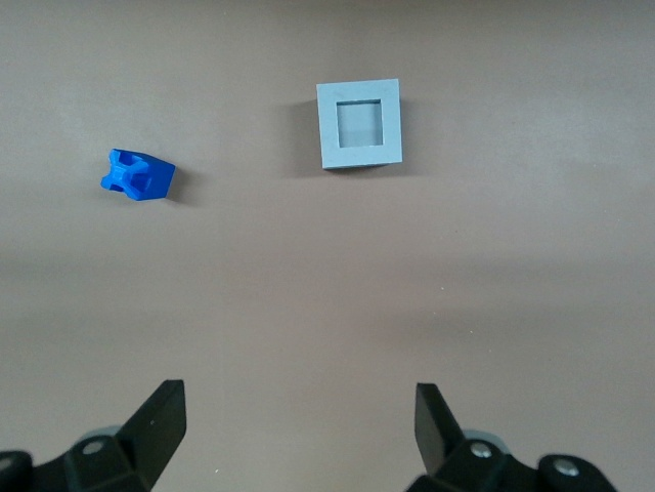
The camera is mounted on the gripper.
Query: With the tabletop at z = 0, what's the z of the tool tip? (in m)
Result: Approximately 0.384 meters.
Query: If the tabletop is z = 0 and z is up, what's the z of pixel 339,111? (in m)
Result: Approximately 0.067 meters.
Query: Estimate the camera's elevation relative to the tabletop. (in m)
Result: Approximately 0.529 meters.
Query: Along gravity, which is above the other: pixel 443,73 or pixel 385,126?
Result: Pixel 385,126.
